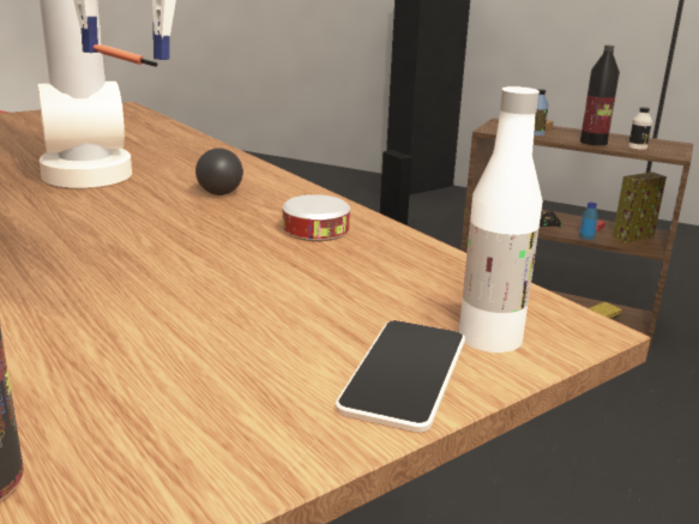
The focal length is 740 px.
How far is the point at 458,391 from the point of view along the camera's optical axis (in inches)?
23.85

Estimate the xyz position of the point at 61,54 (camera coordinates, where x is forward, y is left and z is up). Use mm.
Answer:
(1009, 393, 283)

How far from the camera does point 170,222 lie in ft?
3.105

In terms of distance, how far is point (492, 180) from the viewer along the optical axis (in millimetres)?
619

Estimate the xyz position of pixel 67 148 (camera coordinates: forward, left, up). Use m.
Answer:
(1.053, 0.401, 0.162)

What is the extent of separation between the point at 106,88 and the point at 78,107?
0.171ft

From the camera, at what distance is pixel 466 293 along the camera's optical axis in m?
0.666

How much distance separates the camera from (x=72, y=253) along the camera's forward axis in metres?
0.843

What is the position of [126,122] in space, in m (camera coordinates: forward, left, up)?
(1.448, 0.437, 0.273)

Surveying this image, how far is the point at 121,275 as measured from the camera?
0.793 m

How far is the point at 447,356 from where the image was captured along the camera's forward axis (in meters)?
0.641

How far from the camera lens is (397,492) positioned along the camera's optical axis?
1.790 m

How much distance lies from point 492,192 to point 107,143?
662 mm

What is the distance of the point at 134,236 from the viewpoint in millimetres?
897
